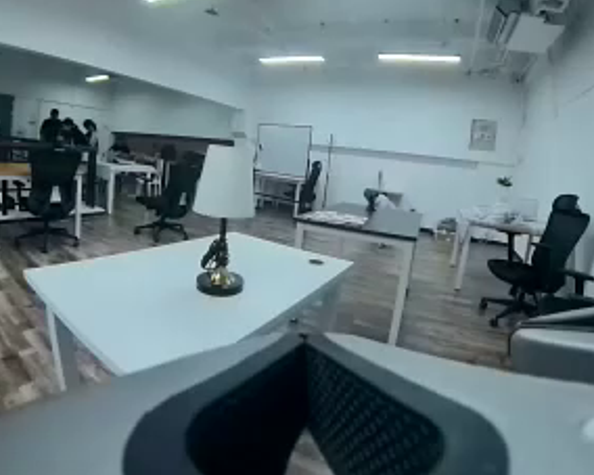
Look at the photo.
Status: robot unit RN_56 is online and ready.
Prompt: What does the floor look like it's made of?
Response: Wood or wood-look planks

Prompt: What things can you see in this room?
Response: I can see white tables, a table lamp, black office chairs, a whiteboard, ceiling lights and a few people in the background.

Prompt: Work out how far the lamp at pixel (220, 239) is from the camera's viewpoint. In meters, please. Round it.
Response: 0.8

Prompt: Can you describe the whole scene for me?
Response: This is a bright, open office-like room with white walls and a wood-look floor. A lamp with a pale shade stands on a white table near the front, with more desks and black chairs spread around behind it. A few people are gathered in the background on the left.

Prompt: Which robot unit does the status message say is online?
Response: RN_56

